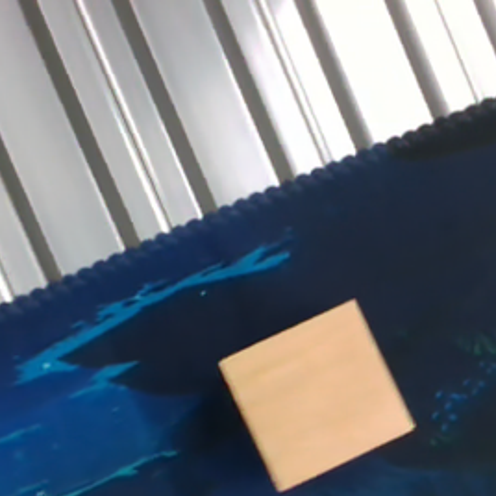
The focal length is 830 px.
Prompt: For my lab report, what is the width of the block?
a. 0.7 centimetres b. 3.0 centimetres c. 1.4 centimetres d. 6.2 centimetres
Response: d. 6.2 centimetres

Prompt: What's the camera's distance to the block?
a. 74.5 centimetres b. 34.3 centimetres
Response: b. 34.3 centimetres

